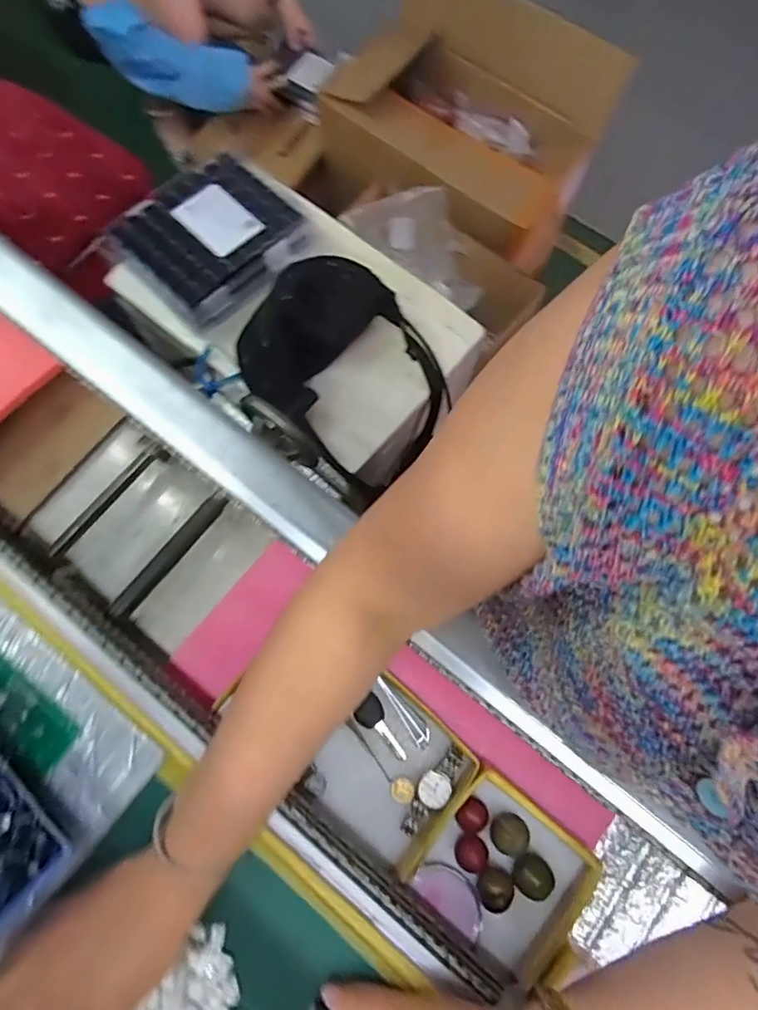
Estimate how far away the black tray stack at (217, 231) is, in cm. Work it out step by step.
Edge pixels: (153, 289), (265, 181)
True size ≈ 20.0 cm
Size in the image = √((265 - 153)² + (289 - 181)²) = 156 px
Focal length ≈ 520 px
Depth = focal length × true size / size in the image = 520 × 20.0 / 156 = 66.7 cm
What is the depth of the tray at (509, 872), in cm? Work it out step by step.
Edge pixels: (436, 821), (569, 935)
True size ≈ 14.1 cm
Size in the image = √((569 - 436)² + (935 - 821)²) = 175 px
Depth = focal length × true size / size in the image = 520 × 14.1 / 175 = 41.9 cm
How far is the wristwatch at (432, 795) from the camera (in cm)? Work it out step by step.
Edge pixels: (461, 752), (402, 830)
True size ≈ 8.2 cm
Size in the image = √((461 - 402)² + (830 - 752)²) = 98 px
Depth = focal length × true size / size in the image = 520 × 8.2 / 98 = 43.5 cm
